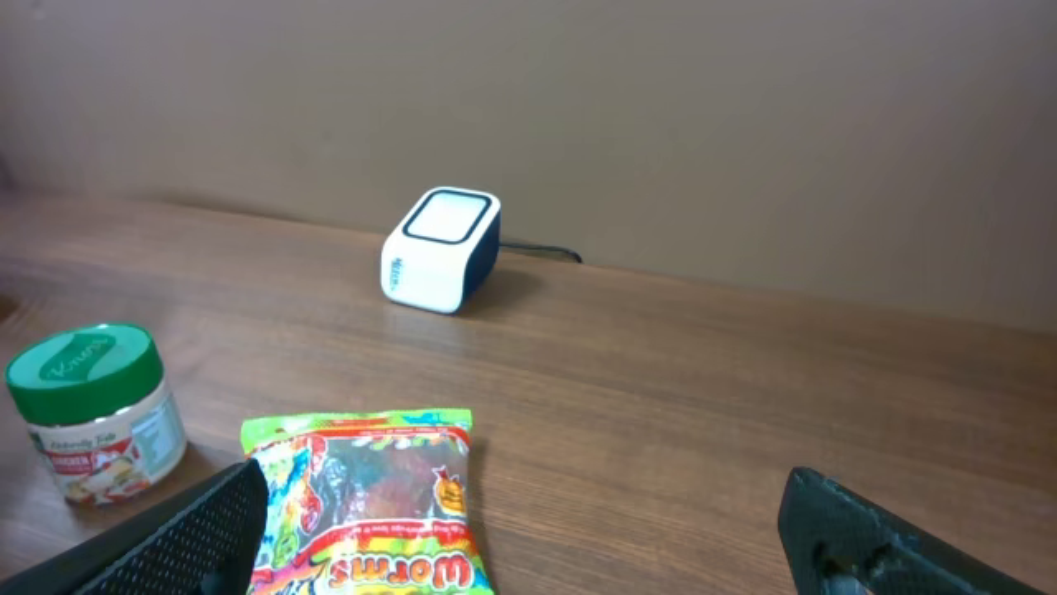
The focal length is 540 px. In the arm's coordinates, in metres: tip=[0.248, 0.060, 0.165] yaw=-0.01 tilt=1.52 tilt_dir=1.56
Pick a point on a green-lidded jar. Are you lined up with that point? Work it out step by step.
Green-lidded jar: at (86, 379)
Spot straight below the gripper: below the image
Error right in the image ≈ -0.219 m
Error up in the image ≈ 0.151 m
Image right, in the arm's axes = (cos(yaw), sin(yaw)) = (cos(-0.01), sin(-0.01)) = (1.000, -0.010)
Image up, in the arm's axes = (-sin(yaw), cos(yaw)) = (0.010, 1.000)
Move = error right · image right + error up · image up = -0.219 · (1.000, -0.010) + 0.151 · (0.010, 1.000) = (-0.217, 0.153) m
New position = tip + move = (0.248, 0.060) + (-0.217, 0.153) = (0.031, 0.213) m
Length of the move = √((-0.217)² + 0.153²) = 0.266 m
Lined up (within 0.02 m)? 0.266 ≥ 0.02, so no
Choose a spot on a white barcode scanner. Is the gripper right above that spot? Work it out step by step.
White barcode scanner: at (441, 245)
Spot straight below the gripper: below the image
Error right in the image ≈ -0.073 m
Error up in the image ≈ 0.400 m
Image right, in the arm's axes = (cos(yaw), sin(yaw)) = (cos(-0.01), sin(-0.01)) = (1.000, -0.010)
Image up, in the arm's axes = (-sin(yaw), cos(yaw)) = (0.010, 1.000)
Move = error right · image right + error up · image up = -0.073 · (1.000, -0.010) + 0.400 · (0.010, 1.000) = (-0.069, 0.401) m
New position = tip + move = (0.248, 0.060) + (-0.069, 0.401) = (0.179, 0.461) m
Length of the move = √((-0.069)² + 0.401²) = 0.407 m
Lined up (within 0.02 m)? 0.407 ≥ 0.02, so no
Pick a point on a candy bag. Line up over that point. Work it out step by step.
Candy bag: at (369, 536)
Spot straight below the gripper: below the image
Error right in the image ≈ -0.066 m
Error up in the image ≈ 0.103 m
Image right, in the arm's axes = (cos(yaw), sin(yaw)) = (cos(-0.01), sin(-0.01)) = (1.000, -0.010)
Image up, in the arm's axes = (-sin(yaw), cos(yaw)) = (0.010, 1.000)
Move = error right · image right + error up · image up = -0.066 · (1.000, -0.010) + 0.103 · (0.010, 1.000) = (-0.065, 0.104) m
New position = tip + move = (0.248, 0.060) + (-0.065, 0.104) = (0.183, 0.164) m
Length of the move = √((-0.065)² + 0.104²) = 0.123 m
Already lined up (within 0.02 m)? 0.123 ≥ 0.02, so no
